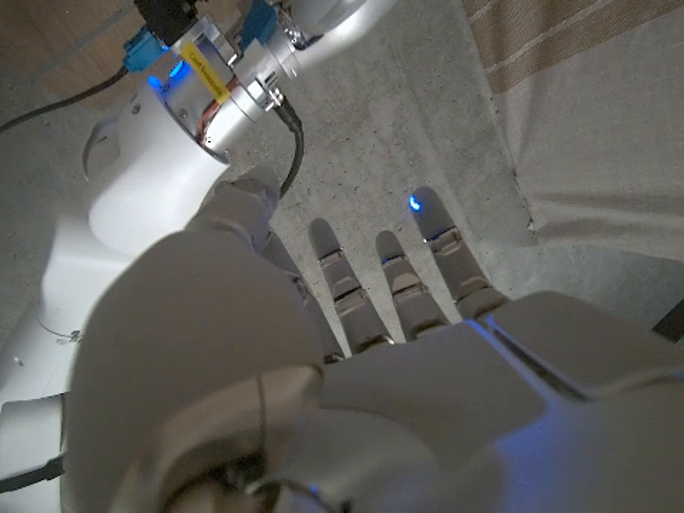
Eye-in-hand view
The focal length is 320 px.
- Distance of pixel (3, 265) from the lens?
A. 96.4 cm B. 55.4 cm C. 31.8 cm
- B
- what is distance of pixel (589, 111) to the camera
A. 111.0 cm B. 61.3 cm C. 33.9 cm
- B
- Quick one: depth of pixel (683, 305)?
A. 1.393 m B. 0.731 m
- A
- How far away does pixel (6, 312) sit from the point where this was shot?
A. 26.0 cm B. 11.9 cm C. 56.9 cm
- C
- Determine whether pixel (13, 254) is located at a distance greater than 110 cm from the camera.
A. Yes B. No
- B
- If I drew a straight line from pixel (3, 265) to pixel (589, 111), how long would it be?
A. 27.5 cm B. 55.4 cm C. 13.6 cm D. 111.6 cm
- D
